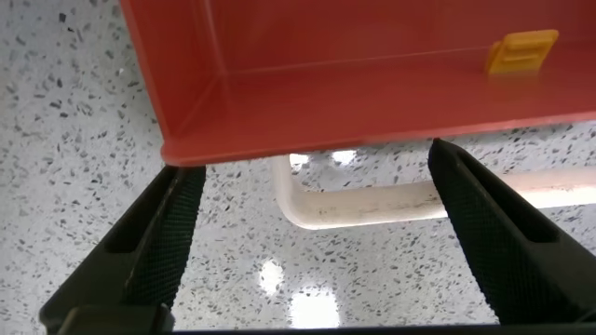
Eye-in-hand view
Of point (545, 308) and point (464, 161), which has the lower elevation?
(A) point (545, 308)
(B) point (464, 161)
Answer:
(B) point (464, 161)
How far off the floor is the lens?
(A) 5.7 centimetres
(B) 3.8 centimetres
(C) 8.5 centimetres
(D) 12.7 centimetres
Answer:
(D) 12.7 centimetres
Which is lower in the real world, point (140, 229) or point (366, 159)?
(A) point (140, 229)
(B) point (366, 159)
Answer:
(B) point (366, 159)
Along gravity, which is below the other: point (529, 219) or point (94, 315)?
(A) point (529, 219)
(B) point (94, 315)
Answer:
(A) point (529, 219)
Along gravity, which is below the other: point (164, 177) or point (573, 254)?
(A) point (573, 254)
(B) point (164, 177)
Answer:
(B) point (164, 177)
